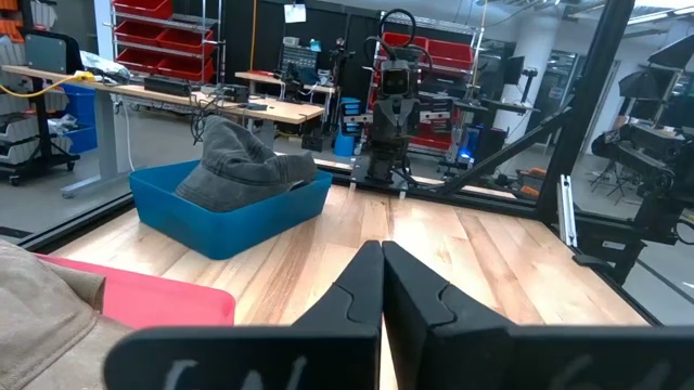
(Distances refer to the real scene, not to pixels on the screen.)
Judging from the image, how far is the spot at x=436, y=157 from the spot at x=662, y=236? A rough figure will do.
4.0 m

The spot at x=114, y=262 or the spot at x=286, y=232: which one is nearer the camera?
the spot at x=114, y=262

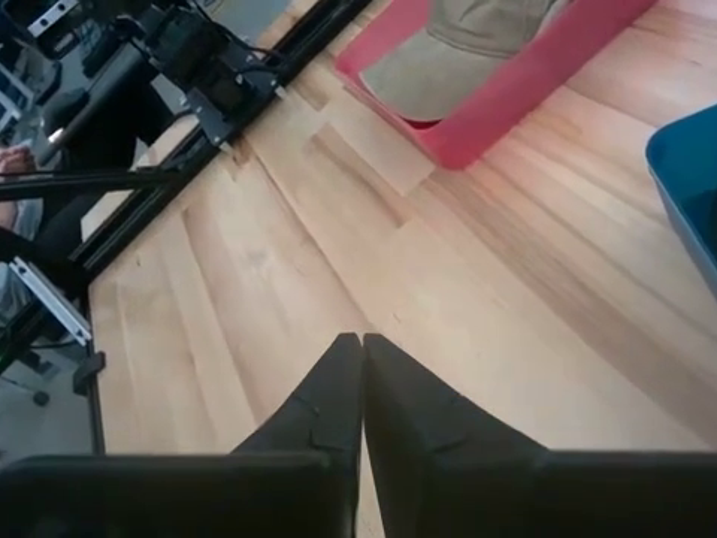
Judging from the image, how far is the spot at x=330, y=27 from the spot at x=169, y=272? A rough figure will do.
0.4 m

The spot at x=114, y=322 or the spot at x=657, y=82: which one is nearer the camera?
the spot at x=657, y=82

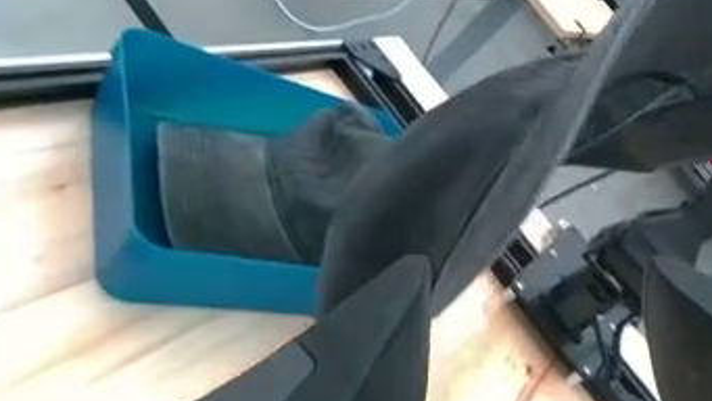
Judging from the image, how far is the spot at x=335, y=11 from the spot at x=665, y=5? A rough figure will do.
2.8 m

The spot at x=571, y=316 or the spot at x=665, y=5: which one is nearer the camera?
the spot at x=665, y=5

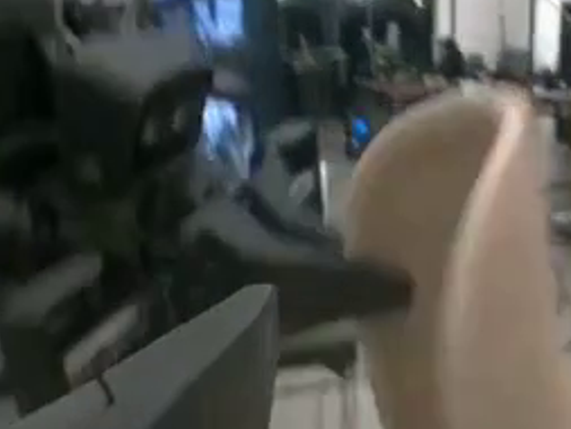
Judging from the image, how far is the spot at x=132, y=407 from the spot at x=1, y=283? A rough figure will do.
0.3 m

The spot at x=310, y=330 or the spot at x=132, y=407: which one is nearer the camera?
the spot at x=132, y=407

